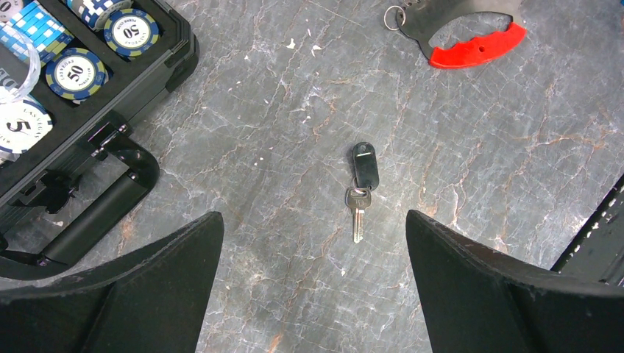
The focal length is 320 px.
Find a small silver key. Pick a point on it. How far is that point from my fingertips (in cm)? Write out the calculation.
Where the fingertips would meet: at (312, 217), depth ≈ 14.9 cm
Small silver key: at (358, 198), depth ≈ 30.6 cm
Ahead = object depth - fingertip depth = 30.6 - 14.9 = 15.7 cm
Right of the fingertips ≈ 4.2 cm
Down from the fingertips ≈ 0.1 cm
Straight-line distance = √(ahead² + right² + down²) = √(15.7² + 4.2² + 0.1²) = 16.3 cm
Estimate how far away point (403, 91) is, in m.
0.324
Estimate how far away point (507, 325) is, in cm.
7.0
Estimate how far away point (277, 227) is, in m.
0.297
